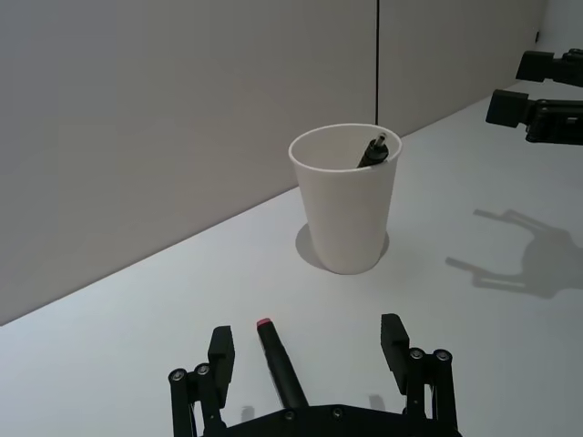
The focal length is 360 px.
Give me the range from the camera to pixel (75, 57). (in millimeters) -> 269 mm
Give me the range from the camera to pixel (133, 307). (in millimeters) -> 312 mm
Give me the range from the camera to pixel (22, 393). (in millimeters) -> 251 mm
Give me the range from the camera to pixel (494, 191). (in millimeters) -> 406 mm
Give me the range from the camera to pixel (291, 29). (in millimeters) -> 363 mm
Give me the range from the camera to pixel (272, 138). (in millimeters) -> 406 mm
